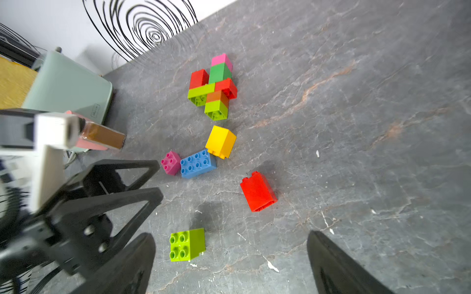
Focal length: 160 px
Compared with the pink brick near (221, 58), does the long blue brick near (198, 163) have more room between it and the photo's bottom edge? no
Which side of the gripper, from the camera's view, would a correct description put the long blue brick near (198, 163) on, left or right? left
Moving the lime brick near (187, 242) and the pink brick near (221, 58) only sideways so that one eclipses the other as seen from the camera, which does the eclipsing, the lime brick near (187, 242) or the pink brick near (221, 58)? the lime brick
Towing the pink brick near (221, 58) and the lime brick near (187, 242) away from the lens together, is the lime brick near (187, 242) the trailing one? yes
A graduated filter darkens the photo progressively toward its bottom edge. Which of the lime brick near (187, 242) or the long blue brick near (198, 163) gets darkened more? the lime brick
